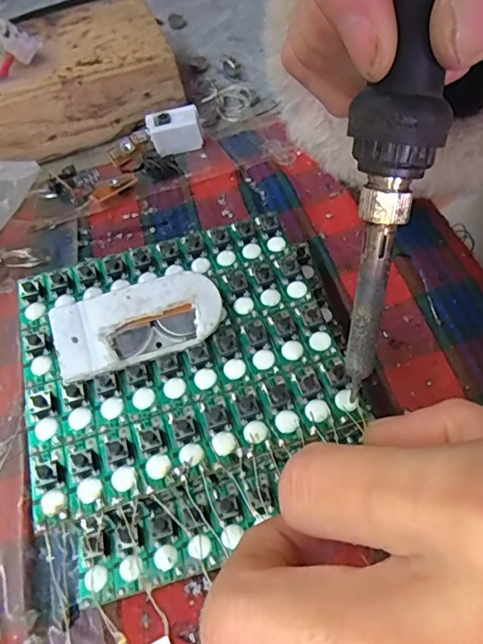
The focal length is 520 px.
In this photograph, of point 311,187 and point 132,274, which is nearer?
point 132,274

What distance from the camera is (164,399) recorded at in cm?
16.0

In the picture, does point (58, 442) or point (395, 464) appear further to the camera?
point (58, 442)

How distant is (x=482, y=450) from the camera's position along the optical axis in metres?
0.08

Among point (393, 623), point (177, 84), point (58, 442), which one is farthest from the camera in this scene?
point (177, 84)

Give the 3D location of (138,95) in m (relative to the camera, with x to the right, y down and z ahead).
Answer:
(-0.054, -0.120, 0.279)

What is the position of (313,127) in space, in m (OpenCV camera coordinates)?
(0.029, -0.079, 0.206)

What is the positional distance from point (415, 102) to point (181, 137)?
181 millimetres

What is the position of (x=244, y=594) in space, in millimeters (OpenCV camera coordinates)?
(1, 45, 88)

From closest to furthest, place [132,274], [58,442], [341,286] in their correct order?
[58,442], [132,274], [341,286]

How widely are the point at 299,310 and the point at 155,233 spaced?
102mm

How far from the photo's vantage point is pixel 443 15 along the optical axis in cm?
9.9

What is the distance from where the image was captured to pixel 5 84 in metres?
0.27

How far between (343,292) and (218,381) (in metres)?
0.07

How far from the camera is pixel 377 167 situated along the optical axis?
0.12m

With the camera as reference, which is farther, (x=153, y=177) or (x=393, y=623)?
(x=153, y=177)

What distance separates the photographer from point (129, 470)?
14.9cm

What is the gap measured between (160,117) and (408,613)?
0.25 metres

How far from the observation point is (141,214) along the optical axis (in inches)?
10.04

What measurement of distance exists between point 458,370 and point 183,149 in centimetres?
17.9

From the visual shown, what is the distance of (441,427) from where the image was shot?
121 millimetres

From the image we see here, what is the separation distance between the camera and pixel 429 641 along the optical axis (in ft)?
0.24

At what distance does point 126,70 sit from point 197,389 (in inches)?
7.42
